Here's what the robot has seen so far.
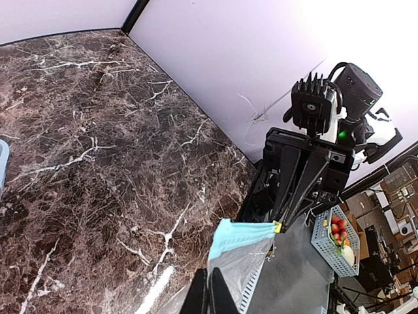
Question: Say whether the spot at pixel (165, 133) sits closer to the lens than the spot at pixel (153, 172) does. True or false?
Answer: false

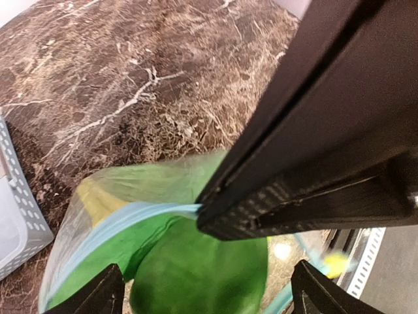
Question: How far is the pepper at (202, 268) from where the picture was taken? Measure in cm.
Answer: 9.4 cm

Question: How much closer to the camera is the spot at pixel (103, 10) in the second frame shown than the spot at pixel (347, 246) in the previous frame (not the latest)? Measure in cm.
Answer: 33.6 cm

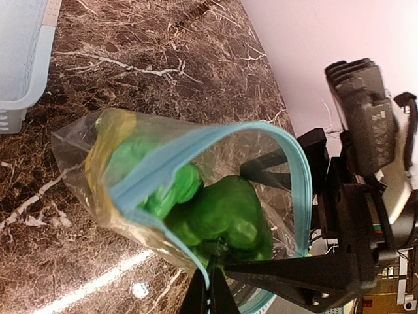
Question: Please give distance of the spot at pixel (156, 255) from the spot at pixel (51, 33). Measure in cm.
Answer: 23.3 cm

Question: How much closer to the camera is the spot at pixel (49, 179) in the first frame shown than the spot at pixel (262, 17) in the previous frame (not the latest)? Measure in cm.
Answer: 9.1 cm

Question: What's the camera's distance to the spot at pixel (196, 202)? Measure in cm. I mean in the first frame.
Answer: 48.8 cm

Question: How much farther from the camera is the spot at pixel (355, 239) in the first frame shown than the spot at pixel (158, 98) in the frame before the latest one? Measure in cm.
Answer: 52.5 cm

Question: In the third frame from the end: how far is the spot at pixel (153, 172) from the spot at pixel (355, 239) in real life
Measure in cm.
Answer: 93.4 cm

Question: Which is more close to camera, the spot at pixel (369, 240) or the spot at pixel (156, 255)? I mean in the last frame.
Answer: the spot at pixel (369, 240)

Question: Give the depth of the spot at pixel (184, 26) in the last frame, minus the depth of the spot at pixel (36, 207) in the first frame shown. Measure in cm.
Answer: 8.2 cm

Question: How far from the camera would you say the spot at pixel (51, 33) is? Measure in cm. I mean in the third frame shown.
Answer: 11.2 cm

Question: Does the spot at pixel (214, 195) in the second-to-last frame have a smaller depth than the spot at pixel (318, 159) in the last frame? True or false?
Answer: true

